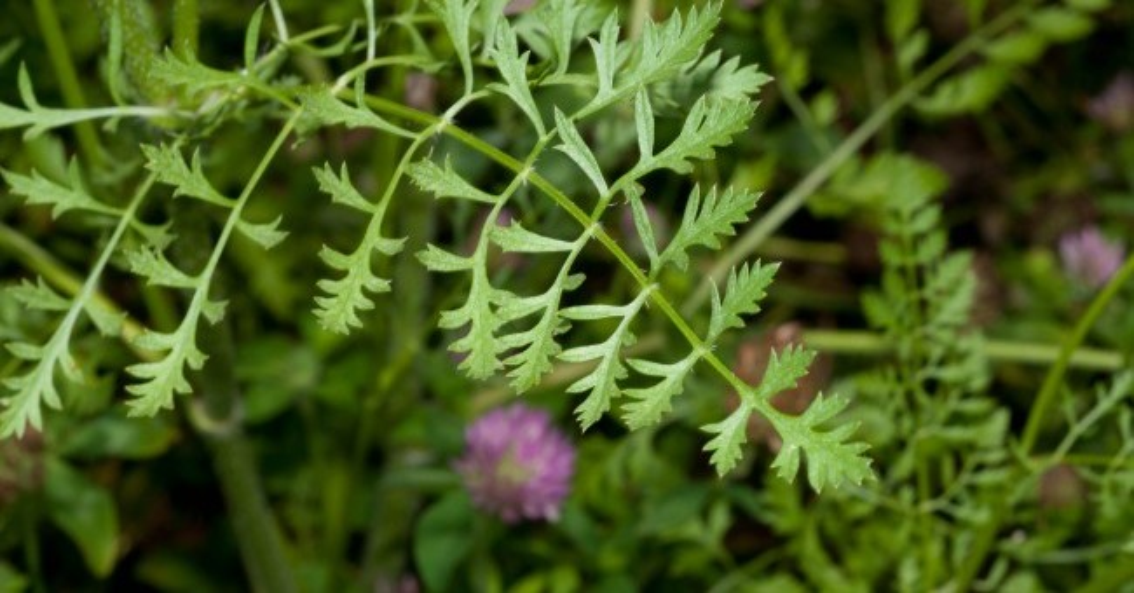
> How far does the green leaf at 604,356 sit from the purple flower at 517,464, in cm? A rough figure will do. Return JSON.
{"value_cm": 16}
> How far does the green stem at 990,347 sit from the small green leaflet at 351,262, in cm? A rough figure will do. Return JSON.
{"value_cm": 25}
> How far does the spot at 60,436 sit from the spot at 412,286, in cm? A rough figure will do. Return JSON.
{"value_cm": 9}
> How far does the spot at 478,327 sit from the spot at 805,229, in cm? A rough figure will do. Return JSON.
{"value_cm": 33}
